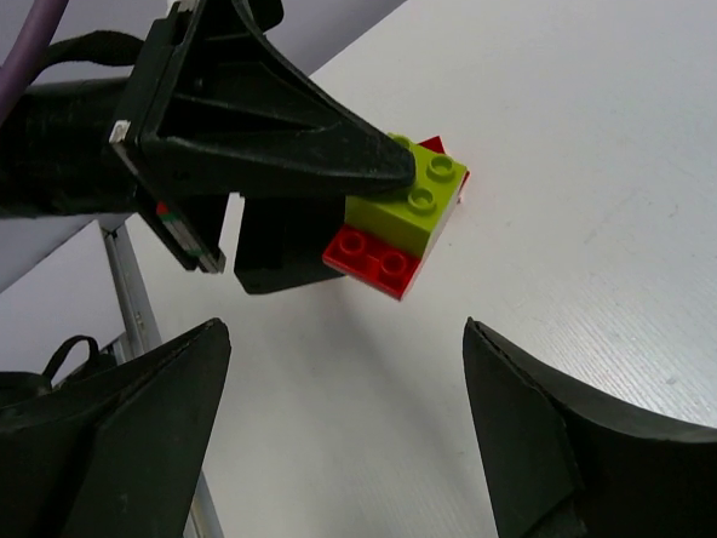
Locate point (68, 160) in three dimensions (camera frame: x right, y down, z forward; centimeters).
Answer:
(-11.2, -4.2, 18.4)

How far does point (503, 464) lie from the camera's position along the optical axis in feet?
0.348

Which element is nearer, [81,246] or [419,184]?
[419,184]

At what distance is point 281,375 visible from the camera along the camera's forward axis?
42.7cm

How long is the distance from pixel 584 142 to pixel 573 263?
0.115 metres

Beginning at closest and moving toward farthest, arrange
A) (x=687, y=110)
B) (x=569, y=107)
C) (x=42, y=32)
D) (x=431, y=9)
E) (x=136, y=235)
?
(x=42, y=32) < (x=687, y=110) < (x=569, y=107) < (x=431, y=9) < (x=136, y=235)

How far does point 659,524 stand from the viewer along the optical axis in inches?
2.19

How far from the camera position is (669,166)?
1.214ft

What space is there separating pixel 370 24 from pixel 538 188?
0.344 meters

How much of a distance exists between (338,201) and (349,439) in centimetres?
24.0

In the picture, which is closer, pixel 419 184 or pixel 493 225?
pixel 419 184

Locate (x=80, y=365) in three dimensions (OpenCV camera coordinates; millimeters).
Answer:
(-301, 104, 511)

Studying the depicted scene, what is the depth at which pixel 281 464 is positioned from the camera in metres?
0.391

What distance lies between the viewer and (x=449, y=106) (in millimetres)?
479

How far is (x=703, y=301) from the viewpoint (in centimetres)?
32.3

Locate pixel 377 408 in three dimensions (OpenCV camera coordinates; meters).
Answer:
(0.015, 0.113, 0.380)

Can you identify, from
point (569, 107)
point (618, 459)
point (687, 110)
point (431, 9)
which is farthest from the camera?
point (431, 9)

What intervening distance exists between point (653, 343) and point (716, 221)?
0.105 metres

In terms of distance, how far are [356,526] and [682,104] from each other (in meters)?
0.426

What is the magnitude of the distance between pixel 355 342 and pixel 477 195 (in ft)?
0.558

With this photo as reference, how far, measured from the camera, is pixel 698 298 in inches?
12.80

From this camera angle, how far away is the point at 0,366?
22.53 inches

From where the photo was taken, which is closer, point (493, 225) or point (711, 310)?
point (711, 310)
